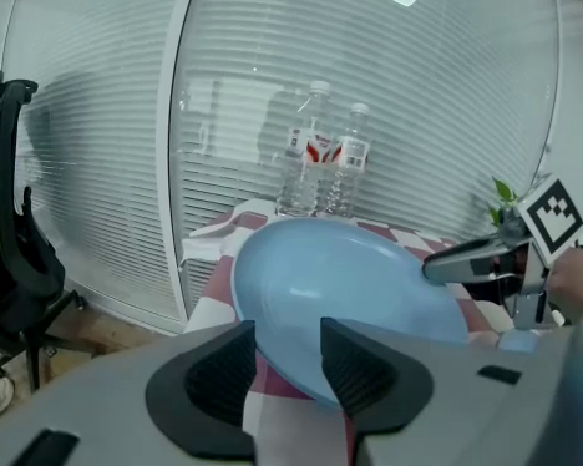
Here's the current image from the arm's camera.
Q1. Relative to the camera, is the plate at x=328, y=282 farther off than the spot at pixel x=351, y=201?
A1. No

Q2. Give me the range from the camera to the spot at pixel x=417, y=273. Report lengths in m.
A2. 0.216 metres

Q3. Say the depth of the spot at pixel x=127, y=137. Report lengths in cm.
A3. 33.9 centimetres

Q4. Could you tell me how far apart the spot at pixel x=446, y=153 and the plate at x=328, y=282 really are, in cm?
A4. 46.1 centimetres

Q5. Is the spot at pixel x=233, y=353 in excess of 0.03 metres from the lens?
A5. Yes

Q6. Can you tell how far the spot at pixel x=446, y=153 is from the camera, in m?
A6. 0.372 metres

